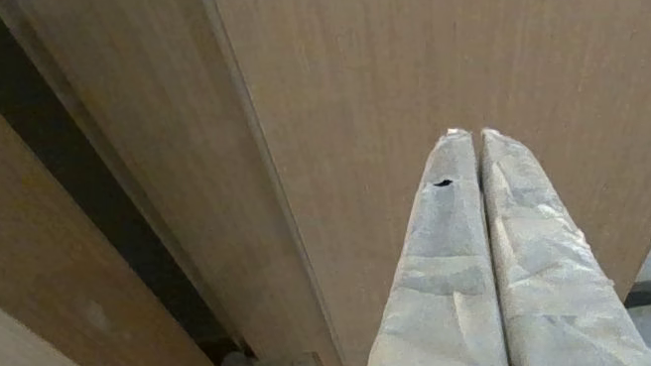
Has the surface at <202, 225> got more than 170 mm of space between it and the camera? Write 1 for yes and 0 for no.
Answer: 1
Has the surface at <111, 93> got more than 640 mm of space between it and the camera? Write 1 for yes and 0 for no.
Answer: 0
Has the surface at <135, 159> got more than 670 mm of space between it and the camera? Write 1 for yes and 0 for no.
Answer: 0
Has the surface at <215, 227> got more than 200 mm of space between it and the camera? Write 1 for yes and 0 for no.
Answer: 1
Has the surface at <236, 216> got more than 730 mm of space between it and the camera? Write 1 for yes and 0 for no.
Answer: 0
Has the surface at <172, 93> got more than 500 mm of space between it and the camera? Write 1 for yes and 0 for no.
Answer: 0
